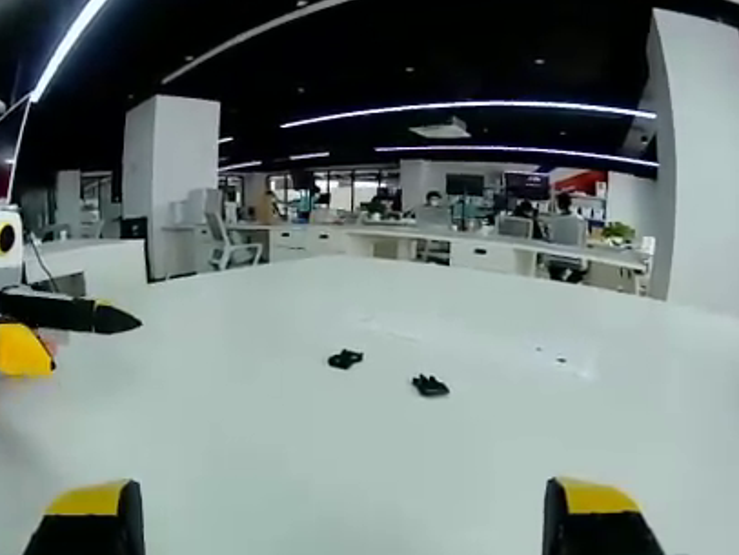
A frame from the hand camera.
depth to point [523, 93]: 3951 mm
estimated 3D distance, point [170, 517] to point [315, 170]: 5382 mm
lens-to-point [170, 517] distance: 129 mm
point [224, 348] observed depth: 346 mm
